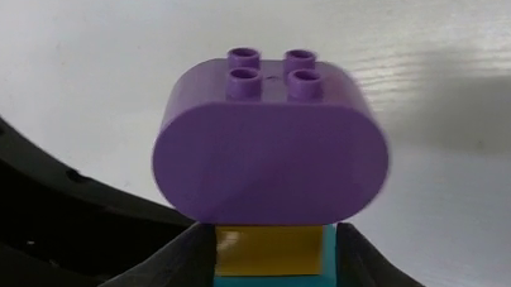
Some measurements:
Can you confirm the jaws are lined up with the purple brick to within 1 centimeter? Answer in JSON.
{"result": false}
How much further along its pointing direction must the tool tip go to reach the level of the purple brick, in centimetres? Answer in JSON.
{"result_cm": 0.6}
